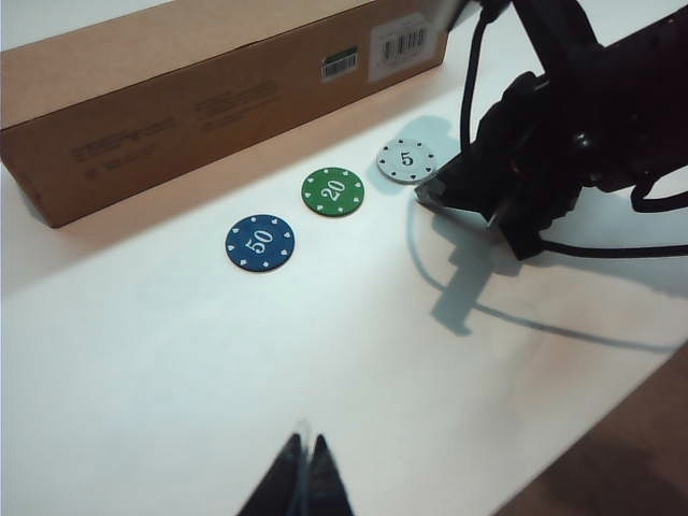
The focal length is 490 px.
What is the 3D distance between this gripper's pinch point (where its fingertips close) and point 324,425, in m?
0.132

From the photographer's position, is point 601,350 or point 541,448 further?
point 601,350

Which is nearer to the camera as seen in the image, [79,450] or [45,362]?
[79,450]

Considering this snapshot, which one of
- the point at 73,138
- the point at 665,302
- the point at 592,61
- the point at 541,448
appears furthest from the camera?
the point at 665,302

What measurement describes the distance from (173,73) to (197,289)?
114mm

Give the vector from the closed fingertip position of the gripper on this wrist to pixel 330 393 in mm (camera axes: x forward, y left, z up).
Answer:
(135, 1, -26)

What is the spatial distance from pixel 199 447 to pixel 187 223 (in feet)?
0.416

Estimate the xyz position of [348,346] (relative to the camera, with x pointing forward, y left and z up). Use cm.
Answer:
(24.4, 0.2, -4.4)

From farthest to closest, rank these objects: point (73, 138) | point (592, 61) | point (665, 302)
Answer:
point (665, 302), point (73, 138), point (592, 61)

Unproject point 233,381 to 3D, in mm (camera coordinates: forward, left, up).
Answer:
(231, 56, -58)

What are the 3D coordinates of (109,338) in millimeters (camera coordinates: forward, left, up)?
(241, 120, -39)

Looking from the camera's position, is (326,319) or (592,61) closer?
(592,61)

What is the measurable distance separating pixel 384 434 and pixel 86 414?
134 mm

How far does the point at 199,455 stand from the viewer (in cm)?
21.2

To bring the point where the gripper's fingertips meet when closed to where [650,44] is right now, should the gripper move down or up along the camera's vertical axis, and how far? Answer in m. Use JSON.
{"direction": "up", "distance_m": 0.120}

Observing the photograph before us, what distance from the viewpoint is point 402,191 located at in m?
0.304

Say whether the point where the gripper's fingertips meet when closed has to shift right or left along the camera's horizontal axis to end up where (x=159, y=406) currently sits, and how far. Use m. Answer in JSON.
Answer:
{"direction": "left", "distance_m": 0.079}

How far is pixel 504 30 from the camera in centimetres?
41.1

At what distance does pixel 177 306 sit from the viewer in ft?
0.827

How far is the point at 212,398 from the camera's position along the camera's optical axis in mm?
226

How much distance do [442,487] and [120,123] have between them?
0.237 m

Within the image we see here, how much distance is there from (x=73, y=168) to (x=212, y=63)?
91mm

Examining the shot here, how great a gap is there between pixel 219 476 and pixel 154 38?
0.750 feet

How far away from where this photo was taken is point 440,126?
34.0 centimetres

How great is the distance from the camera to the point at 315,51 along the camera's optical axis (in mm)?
302

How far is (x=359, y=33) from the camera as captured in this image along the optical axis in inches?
12.40

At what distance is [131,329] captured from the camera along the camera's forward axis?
244mm
